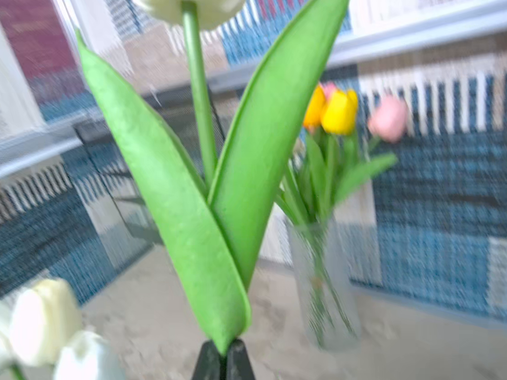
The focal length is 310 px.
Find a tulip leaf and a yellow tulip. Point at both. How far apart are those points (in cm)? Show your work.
Tulip leaf: at (258, 146), depth ≈ 8.7 cm
Yellow tulip: at (340, 116), depth ≈ 32.9 cm
Difference in the image plane ≈ 13.1 cm
Depth difference = 32.9 − 8.7 = 24.2 cm
Straight-line distance = √(difference in the image plane² + depth difference²) = √(13.1² + 24.2²) = 27.5 cm
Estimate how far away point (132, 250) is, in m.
0.922
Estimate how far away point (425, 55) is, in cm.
36.8
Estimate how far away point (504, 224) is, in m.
0.394
